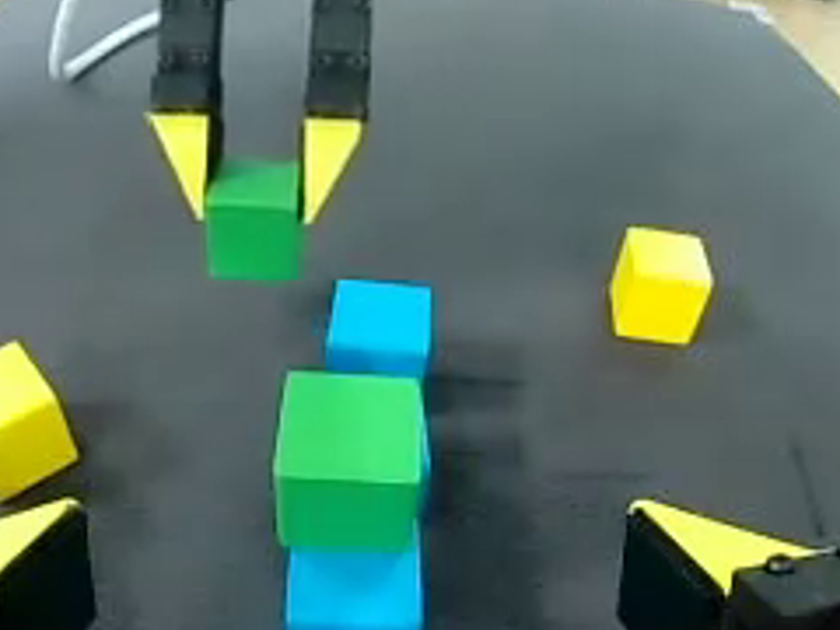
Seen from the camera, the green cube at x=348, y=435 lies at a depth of 15 cm.
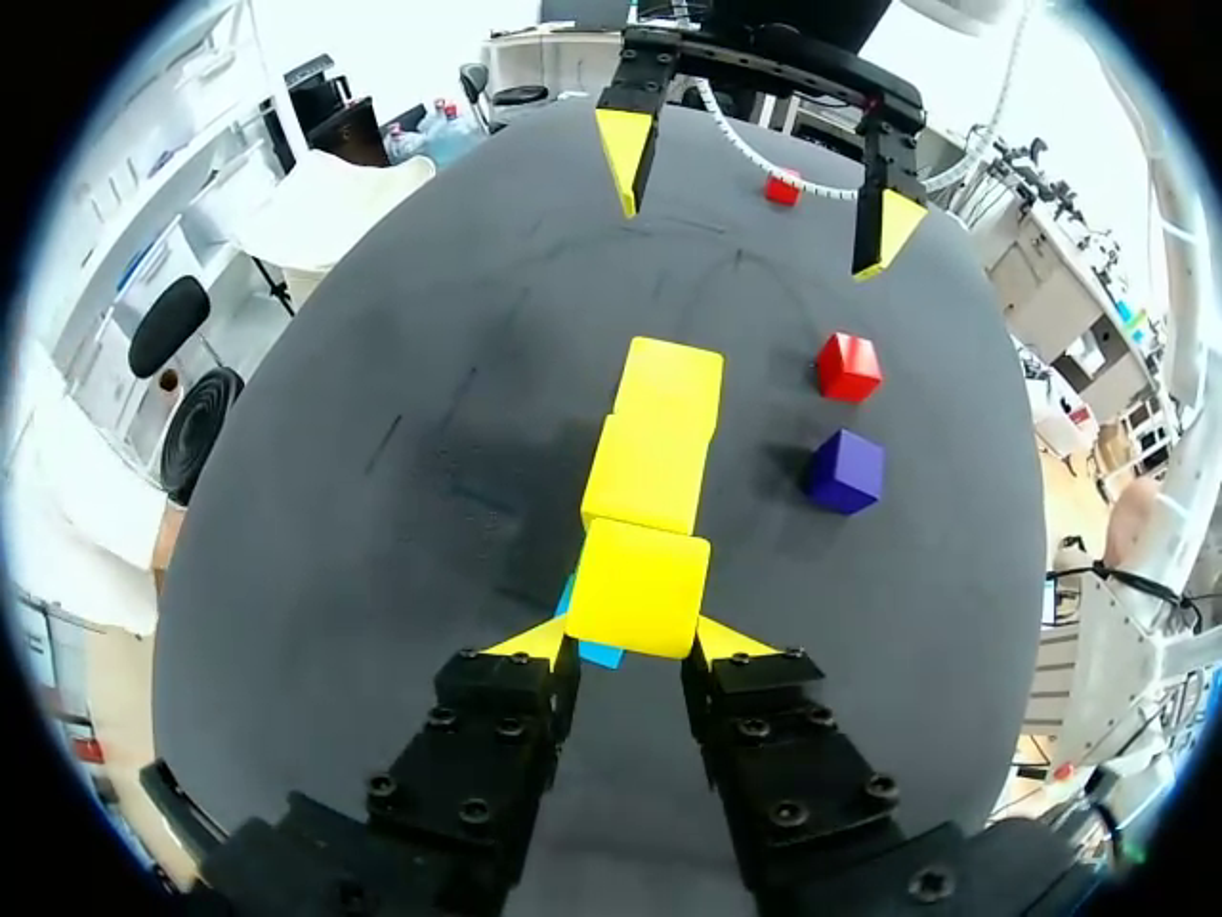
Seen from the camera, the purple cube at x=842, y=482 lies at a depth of 18 cm.
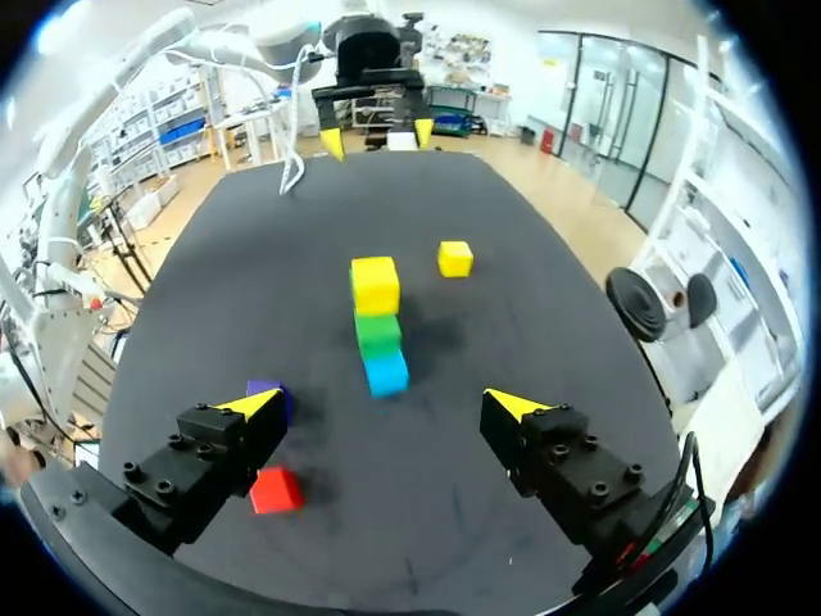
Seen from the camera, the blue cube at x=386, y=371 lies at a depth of 21 cm.
